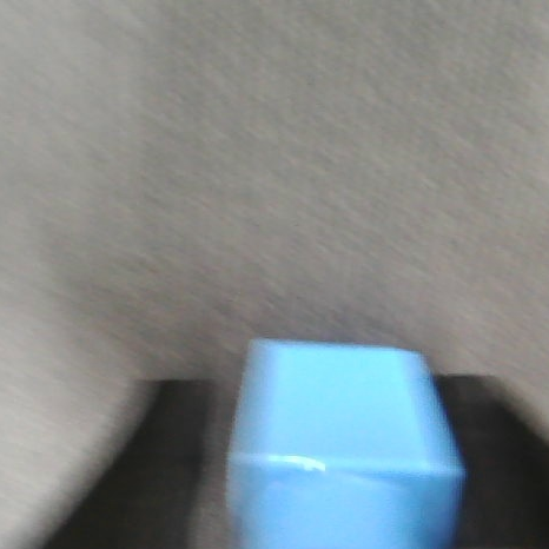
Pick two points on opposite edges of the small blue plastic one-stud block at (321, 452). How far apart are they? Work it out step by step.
Actual span ~ 3.4 cm
Edge pixels: (230, 452), (457, 452)
Apparent span = 457 - 230 = 227 px
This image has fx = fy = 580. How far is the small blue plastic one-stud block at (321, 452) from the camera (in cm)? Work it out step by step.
Depth = focal length * actual span / apparent span = 580 * 3.4 / 227 = 8.7 cm
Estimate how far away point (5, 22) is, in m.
0.099
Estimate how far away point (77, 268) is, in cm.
11.5
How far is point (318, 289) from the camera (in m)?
0.117
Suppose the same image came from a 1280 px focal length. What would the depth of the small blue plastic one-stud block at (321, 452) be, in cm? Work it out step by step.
Depth = focal length * actual span / apparent span = 1280 * 3.4 / 227 = 19.2 cm
